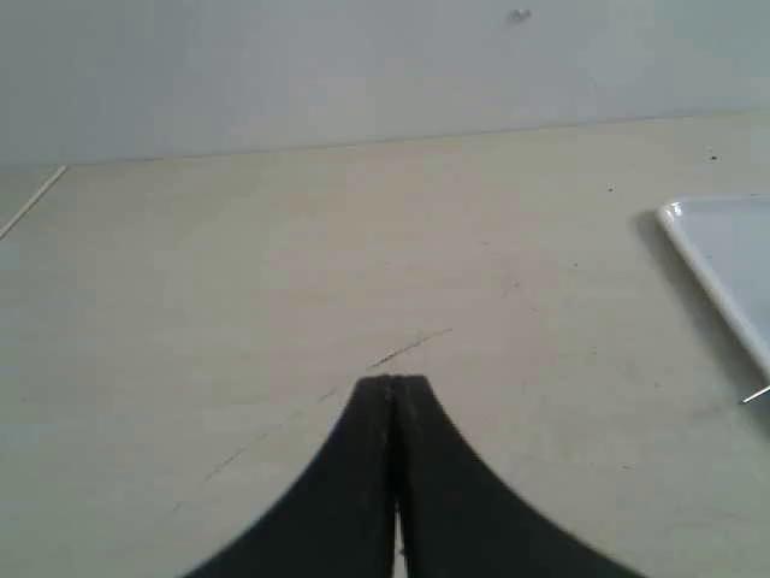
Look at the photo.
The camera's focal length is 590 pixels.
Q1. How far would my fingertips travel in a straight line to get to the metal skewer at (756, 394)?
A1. 300 millimeters.

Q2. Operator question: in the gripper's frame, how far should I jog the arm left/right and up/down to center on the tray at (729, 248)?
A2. Right: 257 millimeters, down: 75 millimeters.

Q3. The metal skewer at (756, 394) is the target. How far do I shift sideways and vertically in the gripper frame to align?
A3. Right: 206 millimeters, down: 114 millimeters.

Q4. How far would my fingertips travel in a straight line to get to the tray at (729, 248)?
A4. 418 millimeters.

